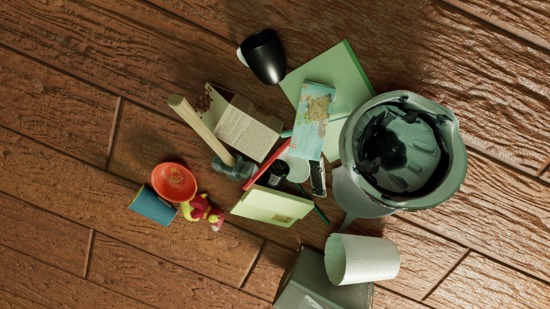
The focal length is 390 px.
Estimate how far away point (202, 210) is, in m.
1.077
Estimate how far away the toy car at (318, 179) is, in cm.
100.4
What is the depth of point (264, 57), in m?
0.825
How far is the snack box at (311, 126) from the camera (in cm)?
89.5
